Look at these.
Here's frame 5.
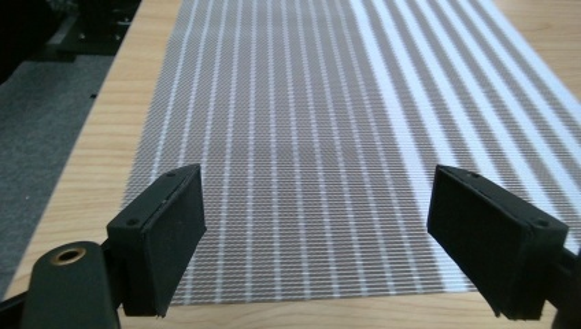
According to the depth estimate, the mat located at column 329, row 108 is 0.19m from the camera.
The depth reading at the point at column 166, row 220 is 0.07m.
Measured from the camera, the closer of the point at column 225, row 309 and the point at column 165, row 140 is the point at column 225, row 309.
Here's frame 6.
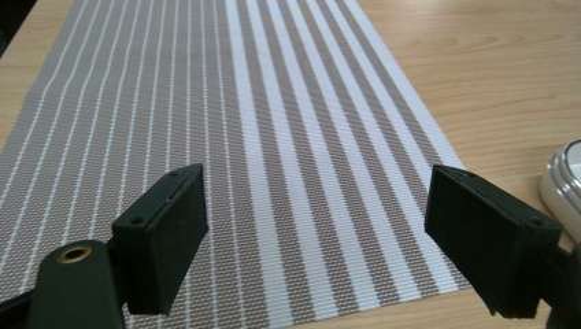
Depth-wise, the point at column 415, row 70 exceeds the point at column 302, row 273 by 0.12m.
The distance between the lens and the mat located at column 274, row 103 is 0.23m.
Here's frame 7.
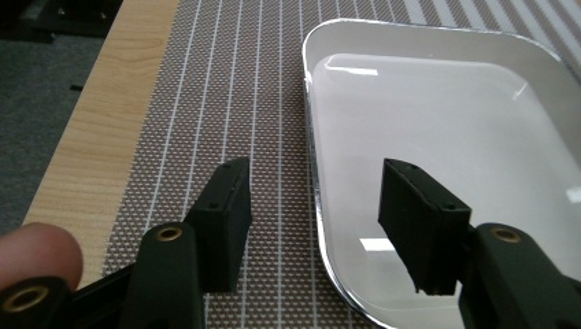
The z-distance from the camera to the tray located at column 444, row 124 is 0.16m.
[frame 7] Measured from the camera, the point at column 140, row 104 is 0.14m away.
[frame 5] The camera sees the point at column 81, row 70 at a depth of 1.15m.
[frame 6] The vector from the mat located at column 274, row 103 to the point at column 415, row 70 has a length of 0.14m.
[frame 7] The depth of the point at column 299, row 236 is 0.12m.
